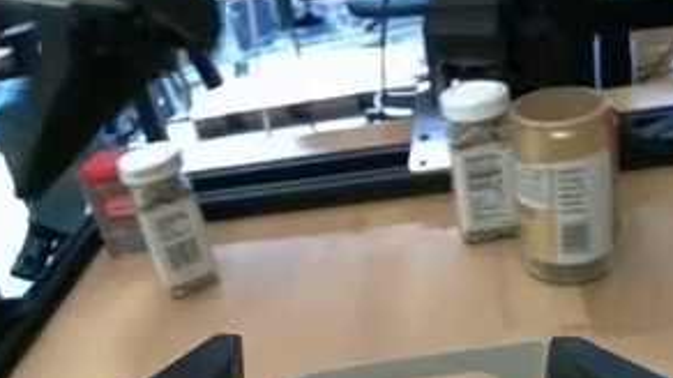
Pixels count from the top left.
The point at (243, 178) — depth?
About 69.3 cm
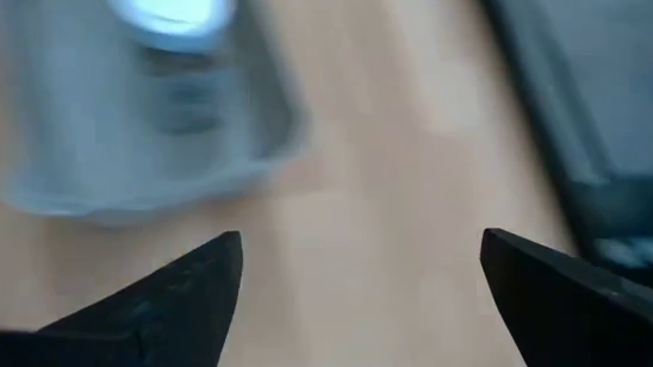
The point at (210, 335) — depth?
About 8.4 cm
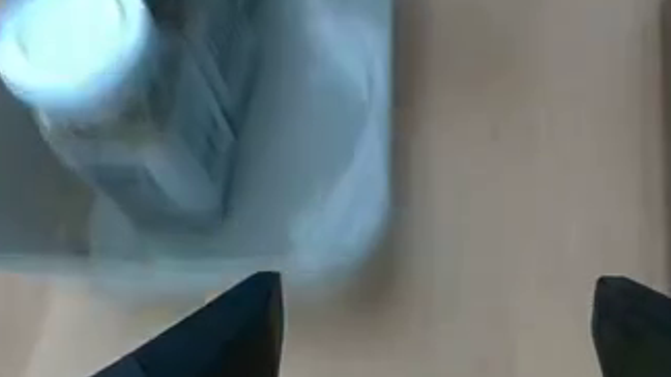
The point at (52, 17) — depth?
About 19.3 cm
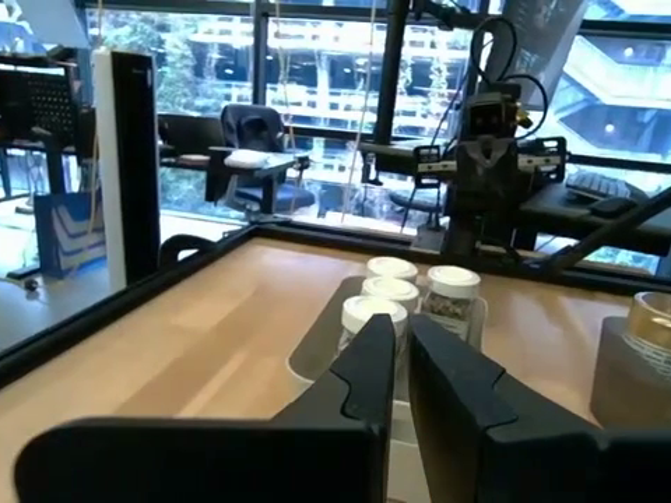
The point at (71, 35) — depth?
About 324.1 cm
